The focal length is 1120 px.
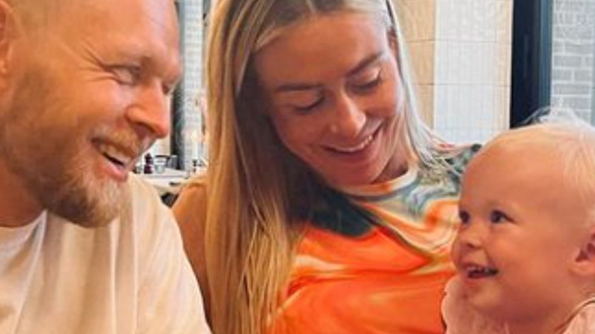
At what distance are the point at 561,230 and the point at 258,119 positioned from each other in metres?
0.45

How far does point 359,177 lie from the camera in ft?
5.07

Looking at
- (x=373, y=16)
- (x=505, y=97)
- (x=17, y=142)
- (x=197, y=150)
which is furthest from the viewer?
(x=197, y=150)

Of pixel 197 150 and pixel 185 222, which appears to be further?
pixel 197 150

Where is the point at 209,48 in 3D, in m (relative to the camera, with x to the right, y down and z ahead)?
(-0.12, -0.16, 1.52)

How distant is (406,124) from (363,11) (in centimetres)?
18

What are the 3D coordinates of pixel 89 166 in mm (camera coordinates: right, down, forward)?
(-213, -1, 1150)

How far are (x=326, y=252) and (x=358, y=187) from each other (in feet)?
0.35

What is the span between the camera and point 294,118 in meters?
1.50

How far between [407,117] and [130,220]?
47cm

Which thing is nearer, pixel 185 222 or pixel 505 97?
pixel 185 222

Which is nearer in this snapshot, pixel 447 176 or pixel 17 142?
pixel 17 142

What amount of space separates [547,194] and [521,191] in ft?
0.10

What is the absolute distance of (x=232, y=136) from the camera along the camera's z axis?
150cm

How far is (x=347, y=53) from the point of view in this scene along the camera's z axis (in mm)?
1470

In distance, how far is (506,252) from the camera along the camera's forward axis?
129 centimetres

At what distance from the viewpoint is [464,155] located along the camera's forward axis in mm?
1643

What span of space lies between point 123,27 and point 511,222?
0.50 m

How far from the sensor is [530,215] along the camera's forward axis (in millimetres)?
1290

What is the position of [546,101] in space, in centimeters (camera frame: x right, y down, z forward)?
(120, -32, 540)

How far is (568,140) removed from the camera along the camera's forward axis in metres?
1.34

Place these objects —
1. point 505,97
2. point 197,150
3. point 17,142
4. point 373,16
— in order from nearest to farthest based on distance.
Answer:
1. point 17,142
2. point 373,16
3. point 505,97
4. point 197,150

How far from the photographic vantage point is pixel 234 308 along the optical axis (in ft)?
4.84
